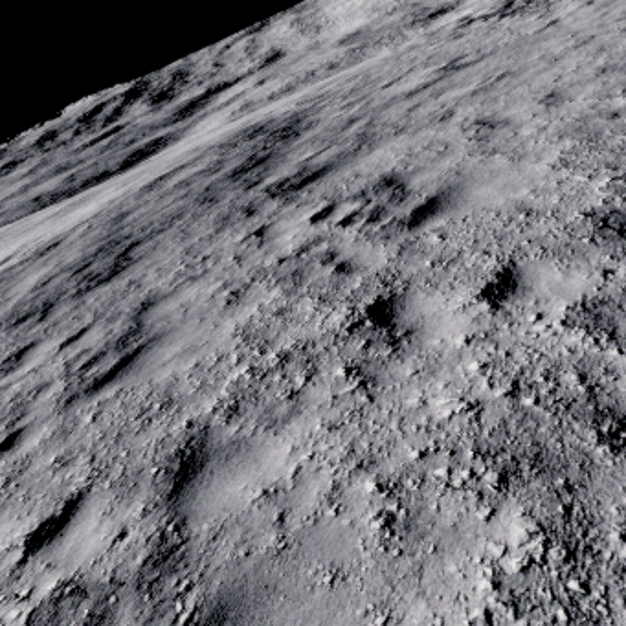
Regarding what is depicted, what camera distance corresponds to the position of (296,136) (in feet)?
53.3

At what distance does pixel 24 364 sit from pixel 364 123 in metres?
9.55

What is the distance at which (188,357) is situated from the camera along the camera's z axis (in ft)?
20.7

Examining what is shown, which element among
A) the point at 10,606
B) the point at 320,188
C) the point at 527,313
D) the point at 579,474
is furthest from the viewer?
the point at 320,188

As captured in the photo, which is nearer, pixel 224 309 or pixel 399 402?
pixel 399 402

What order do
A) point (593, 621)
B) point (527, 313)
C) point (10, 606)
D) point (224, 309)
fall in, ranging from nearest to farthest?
point (593, 621) < point (10, 606) < point (527, 313) < point (224, 309)

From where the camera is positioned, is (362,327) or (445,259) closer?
(362,327)

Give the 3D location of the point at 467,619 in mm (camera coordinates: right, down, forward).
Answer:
(644, 1333, 3009)

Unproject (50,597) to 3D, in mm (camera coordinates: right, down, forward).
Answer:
(-1749, 1853, 3933)

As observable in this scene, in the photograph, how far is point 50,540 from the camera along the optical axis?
4.43 metres

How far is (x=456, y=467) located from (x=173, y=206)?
38.0ft

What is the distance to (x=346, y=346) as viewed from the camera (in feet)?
17.6

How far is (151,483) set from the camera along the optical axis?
15.1ft

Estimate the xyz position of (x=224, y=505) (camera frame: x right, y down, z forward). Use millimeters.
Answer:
(-627, 1272, 4141)

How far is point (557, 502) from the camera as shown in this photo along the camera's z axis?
3379mm

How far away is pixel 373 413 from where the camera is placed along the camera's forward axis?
445cm

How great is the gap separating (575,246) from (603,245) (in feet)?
0.67

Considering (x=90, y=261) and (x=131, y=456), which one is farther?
(x=90, y=261)

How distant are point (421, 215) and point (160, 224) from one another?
23.5ft

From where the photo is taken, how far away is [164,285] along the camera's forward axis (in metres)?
8.77

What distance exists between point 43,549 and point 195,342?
106 inches

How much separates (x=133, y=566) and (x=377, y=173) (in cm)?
732

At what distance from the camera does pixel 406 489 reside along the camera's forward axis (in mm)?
3759
